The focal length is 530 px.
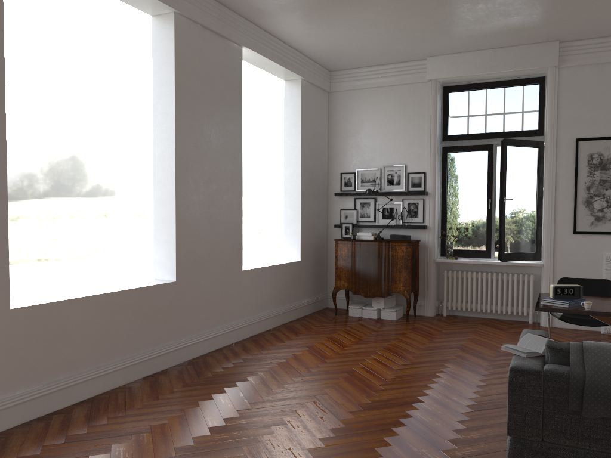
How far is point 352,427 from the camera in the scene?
12.9 feet

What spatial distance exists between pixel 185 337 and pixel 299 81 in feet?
14.2

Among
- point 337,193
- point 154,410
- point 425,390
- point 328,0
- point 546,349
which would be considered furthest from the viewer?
point 337,193

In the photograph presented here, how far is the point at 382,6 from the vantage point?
20.1 feet

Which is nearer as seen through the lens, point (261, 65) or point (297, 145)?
point (261, 65)

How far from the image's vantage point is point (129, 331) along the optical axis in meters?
4.96

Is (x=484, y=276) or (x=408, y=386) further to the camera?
(x=484, y=276)

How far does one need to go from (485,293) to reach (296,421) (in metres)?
4.99

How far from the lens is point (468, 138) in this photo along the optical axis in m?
8.21

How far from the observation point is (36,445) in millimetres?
3610

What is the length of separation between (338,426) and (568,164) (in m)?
5.43

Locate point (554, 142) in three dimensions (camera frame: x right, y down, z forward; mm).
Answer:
(3489, -1381, 7426)

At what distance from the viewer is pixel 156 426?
3.95 meters

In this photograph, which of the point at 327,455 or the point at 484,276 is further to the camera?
the point at 484,276

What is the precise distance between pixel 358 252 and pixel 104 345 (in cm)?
433

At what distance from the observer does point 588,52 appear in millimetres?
7192

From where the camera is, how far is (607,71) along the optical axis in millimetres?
7135

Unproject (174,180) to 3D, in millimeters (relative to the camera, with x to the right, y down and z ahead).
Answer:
(-1360, -625, 5495)

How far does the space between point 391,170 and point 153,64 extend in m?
4.23

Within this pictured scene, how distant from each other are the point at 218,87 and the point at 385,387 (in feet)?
12.4

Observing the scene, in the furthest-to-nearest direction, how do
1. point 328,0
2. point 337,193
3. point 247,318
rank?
point 337,193 > point 247,318 > point 328,0

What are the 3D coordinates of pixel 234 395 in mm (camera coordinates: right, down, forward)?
(-624, 1353, 4629)

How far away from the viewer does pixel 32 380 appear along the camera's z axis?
4062mm
